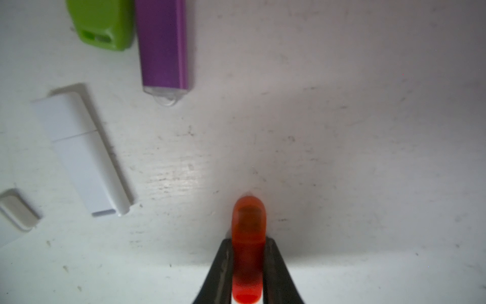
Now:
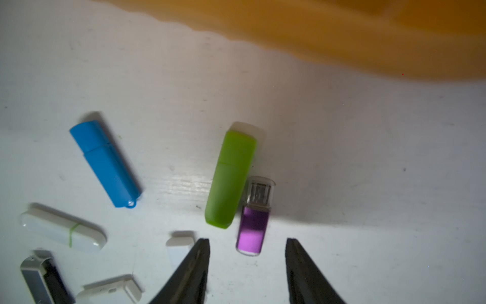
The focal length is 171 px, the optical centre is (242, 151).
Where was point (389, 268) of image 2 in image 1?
[403, 104]
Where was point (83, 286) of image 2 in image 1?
out of view
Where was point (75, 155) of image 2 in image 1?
out of view
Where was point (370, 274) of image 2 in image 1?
[374, 122]
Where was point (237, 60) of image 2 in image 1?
out of view
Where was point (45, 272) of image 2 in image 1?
out of view
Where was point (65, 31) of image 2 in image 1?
out of view
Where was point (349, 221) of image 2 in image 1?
[327, 10]
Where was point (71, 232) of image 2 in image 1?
out of view
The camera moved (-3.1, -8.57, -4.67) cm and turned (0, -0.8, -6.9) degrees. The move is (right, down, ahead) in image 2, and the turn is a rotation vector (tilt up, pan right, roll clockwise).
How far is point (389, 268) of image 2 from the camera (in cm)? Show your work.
Same point in image 1: (403, 104)
Lens distortion: small, but non-square pixels can throw off triangulation
Depth ≈ 11.7 cm
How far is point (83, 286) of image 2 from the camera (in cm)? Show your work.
Same point in image 1: out of view, so can't triangulate
Depth ≈ 14.7 cm
